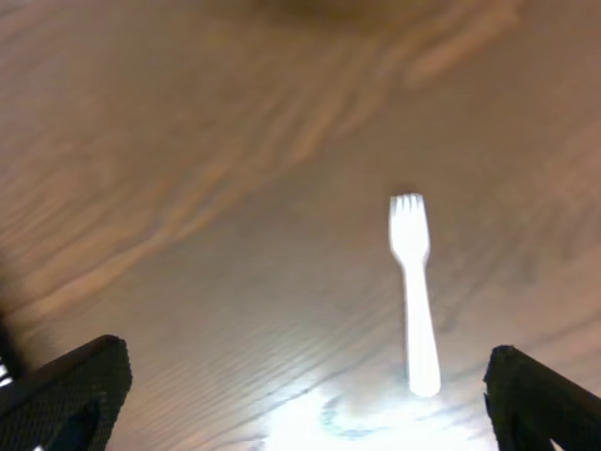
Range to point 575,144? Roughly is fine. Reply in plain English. The camera is 30 cm from point 575,144.
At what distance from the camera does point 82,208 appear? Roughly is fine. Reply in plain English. Its depth is about 34 cm.
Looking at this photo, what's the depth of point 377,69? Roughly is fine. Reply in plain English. That's 31 cm.
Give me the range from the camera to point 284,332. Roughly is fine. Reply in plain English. Point 284,332 sits about 33 cm away.
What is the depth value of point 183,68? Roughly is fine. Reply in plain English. The depth is 33 cm.
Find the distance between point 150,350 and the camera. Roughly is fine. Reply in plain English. I'd estimate 35 cm.
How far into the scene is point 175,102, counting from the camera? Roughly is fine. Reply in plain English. I'd say 33 cm.
